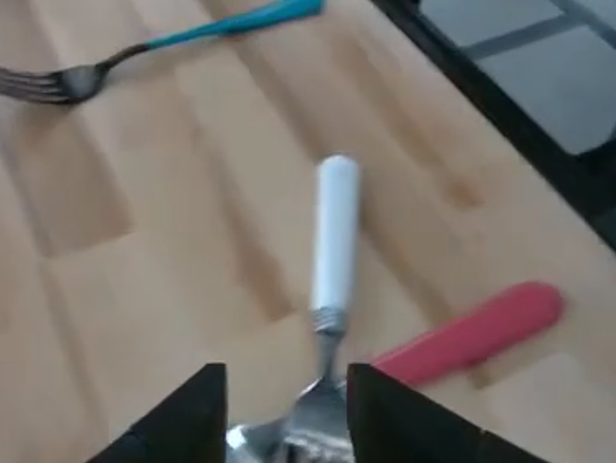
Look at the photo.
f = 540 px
Rotate this picture by 180°. Which side is the red-handled fork located at (473, 331) on relative to the white-handled fork located at (336, 227), right or left? -> left
Which direction, left or right from the camera's perspective, does the red-handled fork located at (473, 331) travel if someone pushes it directly away from the white-handled fork located at (336, 227)? -> right
Compared with the white-handled fork located at (336, 227), does the red-handled fork located at (473, 331) have more room between it and the photo's top edge? -> yes
